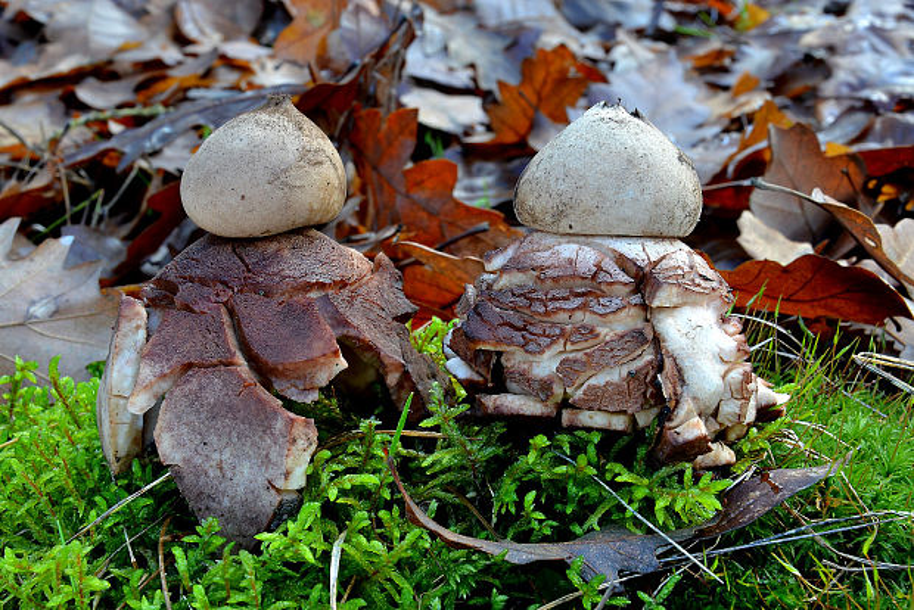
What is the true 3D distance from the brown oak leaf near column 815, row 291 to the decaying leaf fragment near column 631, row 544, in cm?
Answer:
11.4
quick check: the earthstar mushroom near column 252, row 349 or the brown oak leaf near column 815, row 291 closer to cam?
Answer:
earthstar mushroom
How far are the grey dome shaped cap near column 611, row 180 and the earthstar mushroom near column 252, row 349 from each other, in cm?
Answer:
8.1
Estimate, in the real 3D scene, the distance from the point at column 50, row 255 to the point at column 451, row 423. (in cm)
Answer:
14.6
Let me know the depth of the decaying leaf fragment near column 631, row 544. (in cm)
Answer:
22.2
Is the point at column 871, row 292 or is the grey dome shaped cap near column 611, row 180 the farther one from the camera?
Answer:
point at column 871, row 292
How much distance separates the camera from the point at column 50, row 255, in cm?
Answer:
31.8
